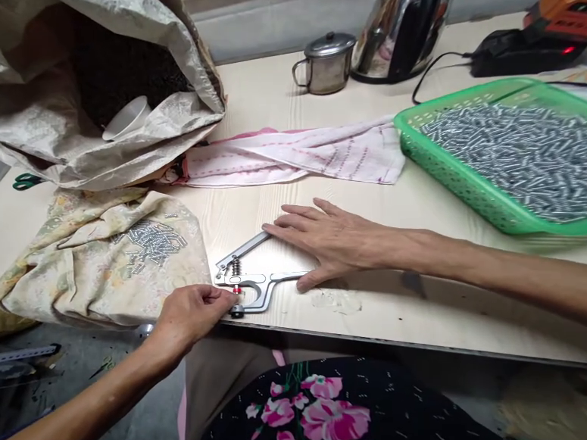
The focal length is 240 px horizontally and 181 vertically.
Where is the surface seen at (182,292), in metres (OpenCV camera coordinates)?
(-0.119, 0.105, 0.231)

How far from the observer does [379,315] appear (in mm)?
294

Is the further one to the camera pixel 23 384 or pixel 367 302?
pixel 23 384

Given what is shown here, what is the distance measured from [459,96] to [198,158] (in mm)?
391

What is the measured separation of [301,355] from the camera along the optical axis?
0.366 m

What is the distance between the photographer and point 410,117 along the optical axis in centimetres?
40.6

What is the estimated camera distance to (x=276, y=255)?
0.336 metres

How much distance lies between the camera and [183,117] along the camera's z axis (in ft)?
1.124

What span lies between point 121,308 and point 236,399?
23.2 centimetres

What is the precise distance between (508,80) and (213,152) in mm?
419

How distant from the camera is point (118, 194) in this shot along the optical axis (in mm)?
355

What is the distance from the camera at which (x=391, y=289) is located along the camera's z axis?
0.311 m

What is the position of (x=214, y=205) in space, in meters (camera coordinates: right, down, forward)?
(-0.135, -0.033, 0.388)

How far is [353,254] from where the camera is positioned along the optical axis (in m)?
0.247

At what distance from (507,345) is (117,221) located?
520 millimetres

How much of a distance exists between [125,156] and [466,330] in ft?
1.681

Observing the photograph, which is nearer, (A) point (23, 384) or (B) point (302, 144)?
(B) point (302, 144)

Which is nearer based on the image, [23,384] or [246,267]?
[246,267]

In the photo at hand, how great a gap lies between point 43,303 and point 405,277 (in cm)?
50.3

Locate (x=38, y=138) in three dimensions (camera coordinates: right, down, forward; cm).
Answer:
(-36.6, -16.2, 27.8)

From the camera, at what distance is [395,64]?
1.647ft
